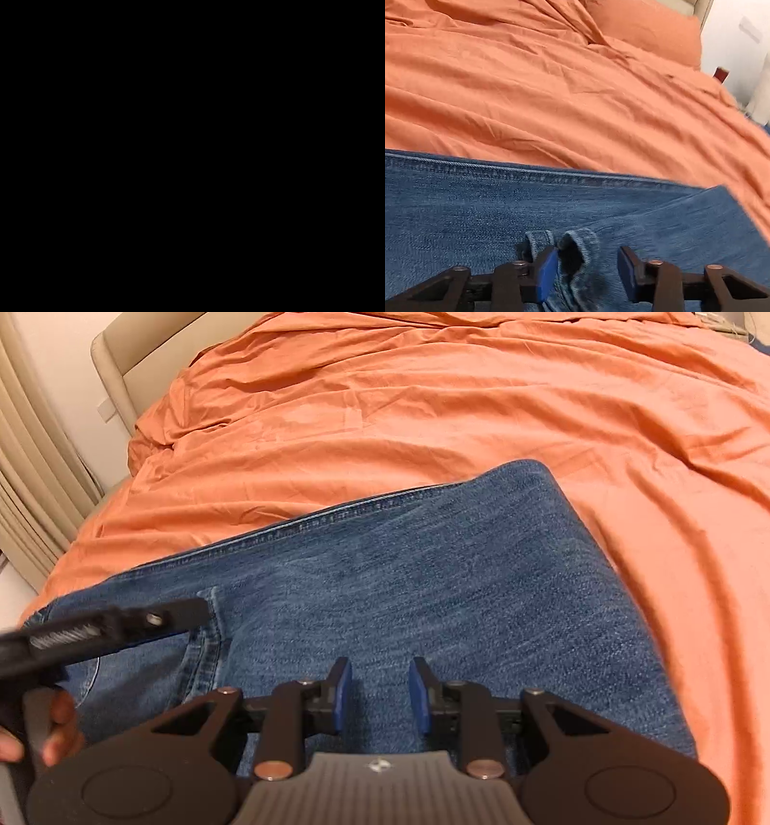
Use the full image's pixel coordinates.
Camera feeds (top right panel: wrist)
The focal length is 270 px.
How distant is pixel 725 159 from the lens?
0.408 metres

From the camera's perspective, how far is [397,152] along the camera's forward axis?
180mm

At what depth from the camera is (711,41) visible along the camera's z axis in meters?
1.491

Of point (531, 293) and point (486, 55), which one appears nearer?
point (531, 293)

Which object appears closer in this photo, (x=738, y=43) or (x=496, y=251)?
(x=496, y=251)

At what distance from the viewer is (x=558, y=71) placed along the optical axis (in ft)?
1.498

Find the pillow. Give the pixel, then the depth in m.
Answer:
[638, 17], 0.947 m

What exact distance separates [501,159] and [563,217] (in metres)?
0.082

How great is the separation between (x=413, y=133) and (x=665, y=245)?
245 mm

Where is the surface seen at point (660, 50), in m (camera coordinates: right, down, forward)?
(0.323, -0.430, 0.998)

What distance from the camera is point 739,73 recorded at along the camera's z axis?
5.734ft

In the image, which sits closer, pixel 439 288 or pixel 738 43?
pixel 439 288

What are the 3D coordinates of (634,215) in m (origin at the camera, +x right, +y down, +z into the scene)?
(0.049, 0.051, 0.226)

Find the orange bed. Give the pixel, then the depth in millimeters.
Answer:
(514, 90), 347 millimeters

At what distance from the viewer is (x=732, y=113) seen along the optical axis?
0.826 m

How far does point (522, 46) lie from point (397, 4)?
35.9 centimetres

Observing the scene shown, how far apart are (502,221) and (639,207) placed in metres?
0.126

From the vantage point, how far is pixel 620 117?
403 millimetres

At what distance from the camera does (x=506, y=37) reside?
1.788ft
